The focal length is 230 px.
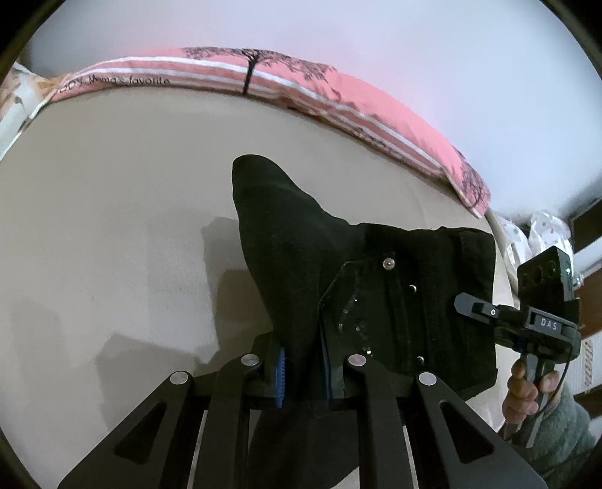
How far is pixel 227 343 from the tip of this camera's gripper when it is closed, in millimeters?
79

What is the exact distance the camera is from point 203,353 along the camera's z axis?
6.22 inches

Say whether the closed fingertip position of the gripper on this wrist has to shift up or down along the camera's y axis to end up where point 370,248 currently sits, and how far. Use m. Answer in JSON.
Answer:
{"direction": "up", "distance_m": 0.040}

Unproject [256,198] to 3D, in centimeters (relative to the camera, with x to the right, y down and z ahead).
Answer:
(-2.4, -3.0, 11.8)

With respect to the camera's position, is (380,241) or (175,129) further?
(175,129)

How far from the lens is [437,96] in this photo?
0.391m

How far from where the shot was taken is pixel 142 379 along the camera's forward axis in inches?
5.02

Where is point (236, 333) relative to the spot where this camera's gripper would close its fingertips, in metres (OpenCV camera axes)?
(-0.053, 0.028, 0.046)

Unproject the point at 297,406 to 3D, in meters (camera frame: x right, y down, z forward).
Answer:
(-0.002, 0.071, 0.093)

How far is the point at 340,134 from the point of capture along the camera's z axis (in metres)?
0.340

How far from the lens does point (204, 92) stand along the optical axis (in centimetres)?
25.7

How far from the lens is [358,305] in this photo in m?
0.133

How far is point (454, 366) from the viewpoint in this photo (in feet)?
0.487

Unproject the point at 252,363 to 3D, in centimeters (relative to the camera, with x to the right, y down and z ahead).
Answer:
(-1.8, 4.0, 7.8)

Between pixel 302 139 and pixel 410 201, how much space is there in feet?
0.670

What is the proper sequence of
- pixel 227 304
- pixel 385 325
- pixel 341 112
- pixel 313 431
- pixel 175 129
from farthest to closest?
pixel 341 112, pixel 175 129, pixel 227 304, pixel 385 325, pixel 313 431

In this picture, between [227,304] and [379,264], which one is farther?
[227,304]

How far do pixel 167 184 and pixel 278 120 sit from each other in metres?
0.186

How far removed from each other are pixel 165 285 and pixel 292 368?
0.129 meters

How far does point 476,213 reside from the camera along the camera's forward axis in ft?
1.606

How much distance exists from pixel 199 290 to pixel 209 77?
11.44 inches

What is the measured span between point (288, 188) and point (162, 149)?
0.185 meters

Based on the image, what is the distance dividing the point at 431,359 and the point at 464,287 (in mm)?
68

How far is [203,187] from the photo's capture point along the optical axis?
210mm

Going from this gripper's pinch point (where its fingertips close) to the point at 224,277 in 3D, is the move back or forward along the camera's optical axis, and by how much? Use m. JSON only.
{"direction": "forward", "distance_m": 0.058}

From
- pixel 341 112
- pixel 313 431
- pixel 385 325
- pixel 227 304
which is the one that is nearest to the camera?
pixel 313 431

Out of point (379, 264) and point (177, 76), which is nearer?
point (379, 264)
